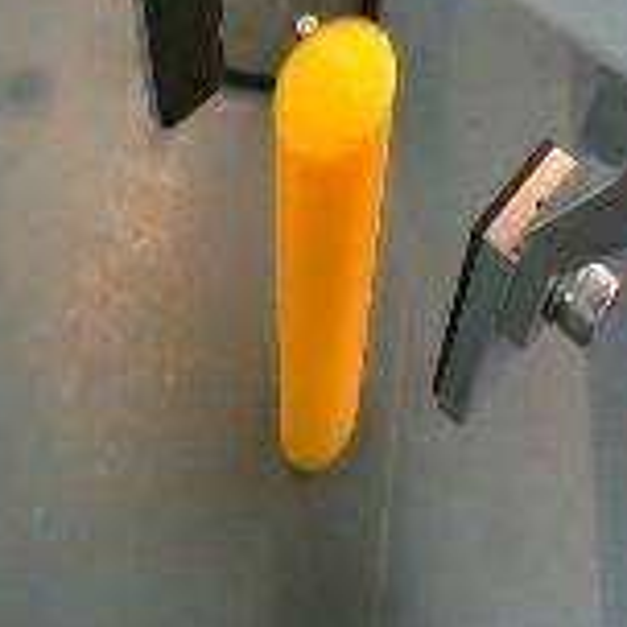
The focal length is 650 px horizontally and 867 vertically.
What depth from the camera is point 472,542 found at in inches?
7.68

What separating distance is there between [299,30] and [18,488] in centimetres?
19.2

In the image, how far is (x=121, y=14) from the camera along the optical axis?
1.021 feet

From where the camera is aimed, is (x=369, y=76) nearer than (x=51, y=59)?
Yes

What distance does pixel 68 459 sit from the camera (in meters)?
0.203

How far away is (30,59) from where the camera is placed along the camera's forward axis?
29.4 cm

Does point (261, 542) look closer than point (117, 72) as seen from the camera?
Yes

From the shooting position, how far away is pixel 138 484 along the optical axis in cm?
20.0

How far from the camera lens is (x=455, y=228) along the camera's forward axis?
0.253 metres

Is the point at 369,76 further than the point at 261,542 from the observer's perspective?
No

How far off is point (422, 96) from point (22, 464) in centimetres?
19.8

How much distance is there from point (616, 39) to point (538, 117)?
230 millimetres

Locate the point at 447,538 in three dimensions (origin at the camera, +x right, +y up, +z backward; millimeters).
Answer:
(40, -51, -195)

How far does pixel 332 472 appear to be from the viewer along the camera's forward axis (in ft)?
0.670

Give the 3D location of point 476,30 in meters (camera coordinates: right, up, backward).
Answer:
(0.077, 0.100, -0.311)

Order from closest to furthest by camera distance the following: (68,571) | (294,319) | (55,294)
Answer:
(294,319) < (68,571) < (55,294)

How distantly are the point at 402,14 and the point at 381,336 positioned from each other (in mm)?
144

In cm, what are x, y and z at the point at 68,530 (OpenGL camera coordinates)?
(-7.6, -5.0, -19.2)

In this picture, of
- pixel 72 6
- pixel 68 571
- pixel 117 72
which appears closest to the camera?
pixel 68 571

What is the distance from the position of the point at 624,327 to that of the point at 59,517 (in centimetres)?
19.8

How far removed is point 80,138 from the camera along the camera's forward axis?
0.891 ft

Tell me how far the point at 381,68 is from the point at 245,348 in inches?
4.25

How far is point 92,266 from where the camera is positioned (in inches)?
9.44
